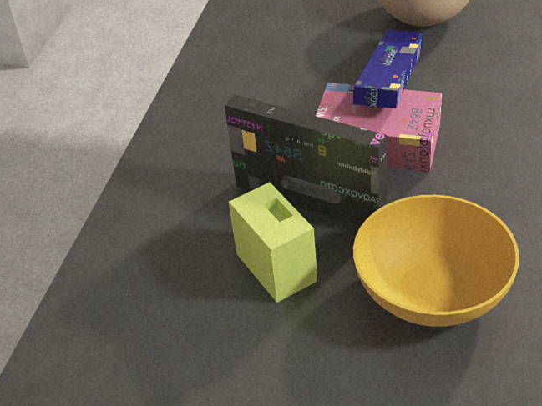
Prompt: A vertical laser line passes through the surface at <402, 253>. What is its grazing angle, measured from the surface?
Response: 54 degrees

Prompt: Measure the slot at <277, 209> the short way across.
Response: 16 mm

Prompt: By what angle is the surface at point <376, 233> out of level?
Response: 67 degrees

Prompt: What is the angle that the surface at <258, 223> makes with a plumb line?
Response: 90 degrees

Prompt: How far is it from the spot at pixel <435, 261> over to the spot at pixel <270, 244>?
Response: 184 mm

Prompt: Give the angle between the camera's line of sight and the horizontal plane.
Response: 44 degrees

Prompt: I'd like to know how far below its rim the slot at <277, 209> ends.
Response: 12 mm

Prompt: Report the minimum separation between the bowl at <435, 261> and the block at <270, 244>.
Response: 38 mm

